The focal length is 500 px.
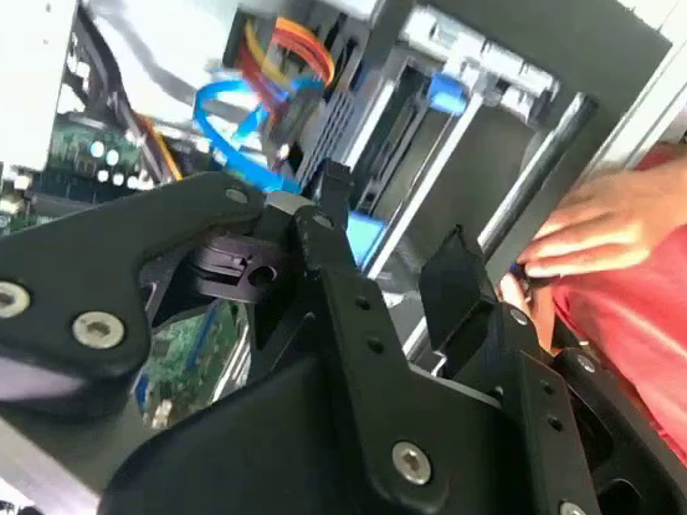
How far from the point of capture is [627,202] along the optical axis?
436 mm

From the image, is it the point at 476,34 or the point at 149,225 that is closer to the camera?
the point at 149,225

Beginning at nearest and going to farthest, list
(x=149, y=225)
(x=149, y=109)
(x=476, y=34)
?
1. (x=149, y=225)
2. (x=476, y=34)
3. (x=149, y=109)

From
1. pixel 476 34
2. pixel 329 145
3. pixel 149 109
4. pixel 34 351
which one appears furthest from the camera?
pixel 149 109

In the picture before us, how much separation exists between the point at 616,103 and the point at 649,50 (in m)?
0.025

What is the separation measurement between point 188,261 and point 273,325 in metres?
0.023

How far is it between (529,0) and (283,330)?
158 millimetres

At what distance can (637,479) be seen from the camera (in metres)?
0.090

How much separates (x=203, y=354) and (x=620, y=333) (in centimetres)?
57.6

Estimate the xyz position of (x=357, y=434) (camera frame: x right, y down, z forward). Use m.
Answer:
(0.002, 0.023, 0.064)

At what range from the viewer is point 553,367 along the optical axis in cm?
11.3

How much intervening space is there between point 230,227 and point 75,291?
3.8 cm

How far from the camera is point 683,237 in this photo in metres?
0.624

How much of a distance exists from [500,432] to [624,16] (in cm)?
19.3

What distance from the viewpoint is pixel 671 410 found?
2.130ft

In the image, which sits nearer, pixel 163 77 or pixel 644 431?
pixel 644 431

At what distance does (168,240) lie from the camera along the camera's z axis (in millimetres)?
85

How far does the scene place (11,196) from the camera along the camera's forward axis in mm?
310

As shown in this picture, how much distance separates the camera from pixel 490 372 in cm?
10.0

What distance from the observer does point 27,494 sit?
62 millimetres

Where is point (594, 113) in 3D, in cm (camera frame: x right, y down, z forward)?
(11.6, -6.6, 22.1)

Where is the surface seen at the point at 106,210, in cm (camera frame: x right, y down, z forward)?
(-4.0, -0.8, 8.5)

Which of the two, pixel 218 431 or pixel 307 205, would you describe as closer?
pixel 218 431
